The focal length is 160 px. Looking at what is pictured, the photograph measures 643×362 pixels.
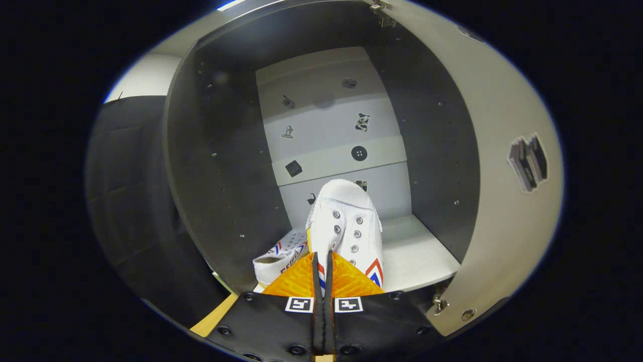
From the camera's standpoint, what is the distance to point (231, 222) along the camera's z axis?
0.731 ft

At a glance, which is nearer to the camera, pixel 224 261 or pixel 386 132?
pixel 224 261

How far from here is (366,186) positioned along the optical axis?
39.1 cm

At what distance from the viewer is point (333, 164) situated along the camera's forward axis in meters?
0.392

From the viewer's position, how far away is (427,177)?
0.271 m

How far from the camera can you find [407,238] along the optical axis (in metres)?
0.294

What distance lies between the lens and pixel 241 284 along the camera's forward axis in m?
0.191

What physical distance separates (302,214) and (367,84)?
1.428 feet

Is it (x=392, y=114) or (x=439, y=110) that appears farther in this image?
(x=392, y=114)

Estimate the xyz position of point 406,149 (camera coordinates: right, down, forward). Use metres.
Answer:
(0.191, -0.105, 0.348)

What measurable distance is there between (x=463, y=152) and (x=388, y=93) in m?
0.293

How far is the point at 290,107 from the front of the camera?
1.252ft

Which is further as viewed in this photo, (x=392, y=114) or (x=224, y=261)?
(x=392, y=114)

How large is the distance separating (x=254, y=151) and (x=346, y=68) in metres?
0.357

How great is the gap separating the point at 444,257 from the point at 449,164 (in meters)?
0.171

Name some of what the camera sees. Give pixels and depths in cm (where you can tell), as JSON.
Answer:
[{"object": "shoe cabinet", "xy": [216, 165], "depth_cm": 21.5}, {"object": "white shelf", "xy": [417, 251], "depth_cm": 24.1}, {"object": "white shoe", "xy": [346, 221]}]

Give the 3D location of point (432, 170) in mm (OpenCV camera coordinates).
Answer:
(187, -35, 246)

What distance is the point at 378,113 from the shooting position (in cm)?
35.3
